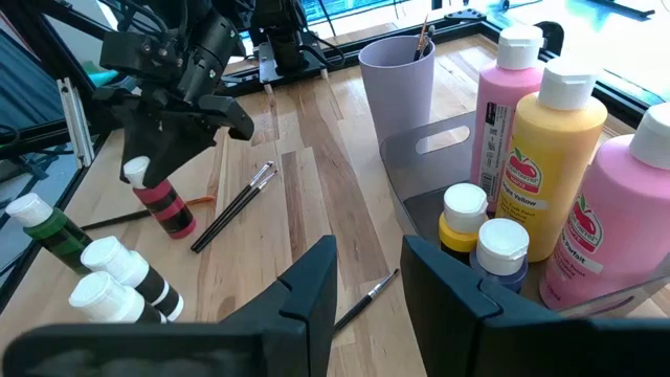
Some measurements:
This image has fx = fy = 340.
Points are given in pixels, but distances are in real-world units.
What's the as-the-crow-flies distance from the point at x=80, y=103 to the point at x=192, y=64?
358 mm
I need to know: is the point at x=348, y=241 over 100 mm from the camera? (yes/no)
yes
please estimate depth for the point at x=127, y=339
34 mm
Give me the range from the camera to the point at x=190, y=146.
349 mm
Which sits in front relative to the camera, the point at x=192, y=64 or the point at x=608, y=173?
the point at x=608, y=173
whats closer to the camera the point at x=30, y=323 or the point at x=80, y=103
the point at x=30, y=323
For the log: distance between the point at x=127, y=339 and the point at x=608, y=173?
207 mm
